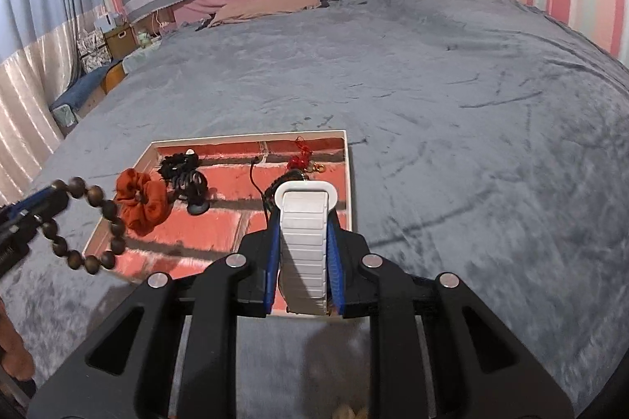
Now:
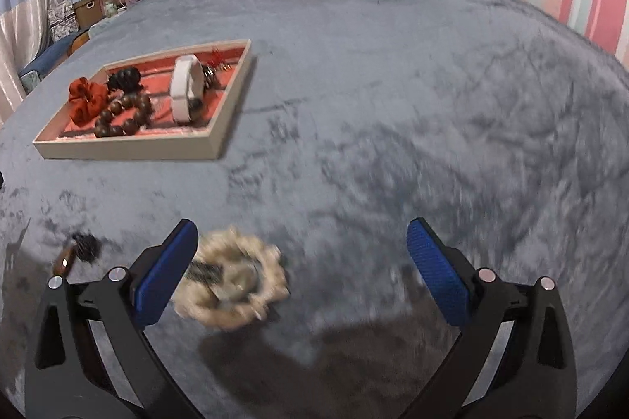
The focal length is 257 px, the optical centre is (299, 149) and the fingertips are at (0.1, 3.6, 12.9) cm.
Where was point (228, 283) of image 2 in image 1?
out of view
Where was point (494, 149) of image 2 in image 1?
[582, 266]
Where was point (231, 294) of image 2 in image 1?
out of view
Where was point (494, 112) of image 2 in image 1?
[587, 222]
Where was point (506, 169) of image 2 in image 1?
[588, 285]
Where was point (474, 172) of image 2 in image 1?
[565, 295]
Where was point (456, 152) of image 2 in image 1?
[556, 277]
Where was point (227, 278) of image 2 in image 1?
out of view
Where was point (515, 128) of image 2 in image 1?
[600, 239]
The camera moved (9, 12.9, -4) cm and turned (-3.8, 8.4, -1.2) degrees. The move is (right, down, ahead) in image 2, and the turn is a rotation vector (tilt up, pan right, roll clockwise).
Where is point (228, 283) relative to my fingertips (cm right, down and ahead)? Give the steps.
Same point in image 1: out of view, so can't triangulate
Depth by eye ≈ 14.4 cm
Right of the camera ≈ -4.6 cm
Down from the camera ≈ 8.6 cm
Offset = (right, down, depth) − fingertips = (-4.6, 8.6, 14.4) − (0.1, 3.6, 12.9) = (-4.7, 5.0, 1.5) cm
Between the fingers? no
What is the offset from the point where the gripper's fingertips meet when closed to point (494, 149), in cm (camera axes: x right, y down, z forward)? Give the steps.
Same point in image 1: (582, 266)
Lens distortion: too large to triangulate
Depth by eye ≈ 21.2 cm
Right of the camera ≈ 20.4 cm
Down from the camera ≈ -0.1 cm
Offset = (right, down, depth) − fingertips = (20.4, -0.1, 21.2) − (0.1, 3.6, 12.9) = (20.3, -3.7, 8.3) cm
Between the fingers? no
